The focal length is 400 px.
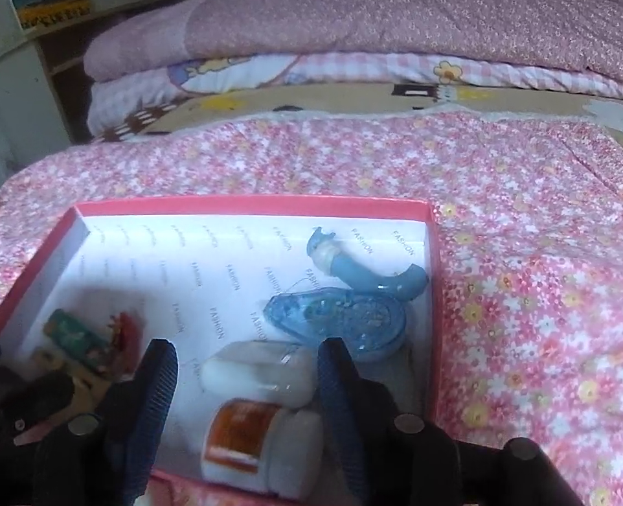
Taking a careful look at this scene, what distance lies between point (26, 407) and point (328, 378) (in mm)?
126

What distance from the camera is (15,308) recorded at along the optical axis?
9.16 inches

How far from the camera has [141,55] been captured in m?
0.69

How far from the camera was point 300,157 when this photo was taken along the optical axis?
0.40m

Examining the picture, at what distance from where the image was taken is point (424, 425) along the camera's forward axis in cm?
7.9

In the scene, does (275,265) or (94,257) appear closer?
(275,265)

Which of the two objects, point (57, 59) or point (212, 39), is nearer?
point (212, 39)

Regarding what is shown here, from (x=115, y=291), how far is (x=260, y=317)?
0.367 ft

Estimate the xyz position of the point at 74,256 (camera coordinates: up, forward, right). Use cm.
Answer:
(-0.3, 29.1, -19.6)

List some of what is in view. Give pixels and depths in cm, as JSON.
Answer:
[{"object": "jar", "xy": [262, 443], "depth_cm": 14.2}]

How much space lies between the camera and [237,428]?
0.483ft

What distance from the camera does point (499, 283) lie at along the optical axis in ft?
0.73

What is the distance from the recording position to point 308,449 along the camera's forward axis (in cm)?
14.0

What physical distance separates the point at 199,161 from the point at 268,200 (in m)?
0.19

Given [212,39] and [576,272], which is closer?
[576,272]

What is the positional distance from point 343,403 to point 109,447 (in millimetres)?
54

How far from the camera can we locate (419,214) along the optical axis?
0.24 m

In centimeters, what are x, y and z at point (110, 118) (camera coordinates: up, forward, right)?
(30.3, 77.0, -43.8)
